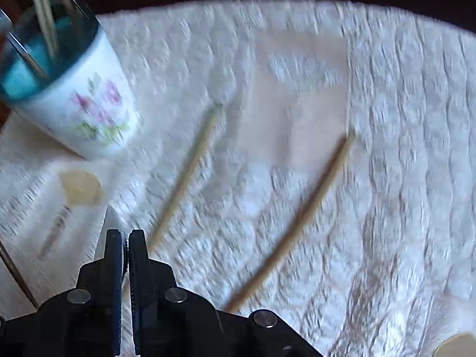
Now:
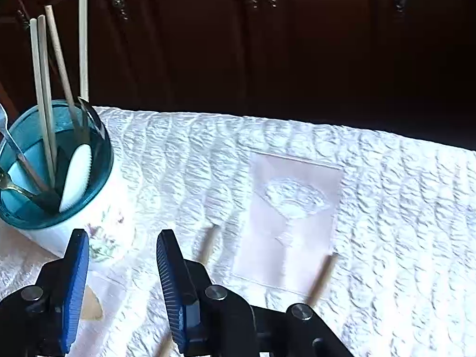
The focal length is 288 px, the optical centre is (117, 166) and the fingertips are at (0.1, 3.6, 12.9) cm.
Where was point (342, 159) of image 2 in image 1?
[349, 31]
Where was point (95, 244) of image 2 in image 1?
[90, 122]
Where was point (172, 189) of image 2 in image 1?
[175, 75]
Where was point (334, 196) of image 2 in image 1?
[344, 69]
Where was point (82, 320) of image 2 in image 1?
[81, 208]
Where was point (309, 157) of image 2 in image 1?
[313, 30]
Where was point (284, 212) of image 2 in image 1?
[290, 86]
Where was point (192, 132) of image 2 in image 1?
[192, 19]
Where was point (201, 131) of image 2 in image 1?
[201, 16]
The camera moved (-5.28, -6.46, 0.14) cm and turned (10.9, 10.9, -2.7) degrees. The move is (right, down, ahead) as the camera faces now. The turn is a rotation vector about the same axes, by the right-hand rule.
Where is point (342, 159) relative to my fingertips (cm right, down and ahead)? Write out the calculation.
In image 1: (349, 31)
Lens distortion: too large to triangulate
Depth by eye: about 22.1 cm
Right of the camera: about 22.2 cm
Down from the camera: about -0.7 cm
Offset = (right, down, depth) - fingertips = (22.2, -0.7, 22.1) - (0.1, 3.6, 12.9) = (22.1, -4.3, 9.2) cm
Between the fingers? no
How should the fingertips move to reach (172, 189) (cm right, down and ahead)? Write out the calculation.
In image 1: (175, 75)
Lens distortion: too large to triangulate
Depth by eye: about 31.7 cm
Right of the camera = (x - centre x) * depth / focal length = (172 - 117) * 31.7 / 288 = 6.1 cm
Down from the camera = (y - centre y) * depth / focal length = (189 - 166) * 31.7 / 288 = 2.5 cm
Offset = (right, down, depth) - fingertips = (6.1, 2.5, 31.7) - (0.1, 3.6, 12.9) = (6.0, -1.1, 18.8) cm
Between the fingers? no
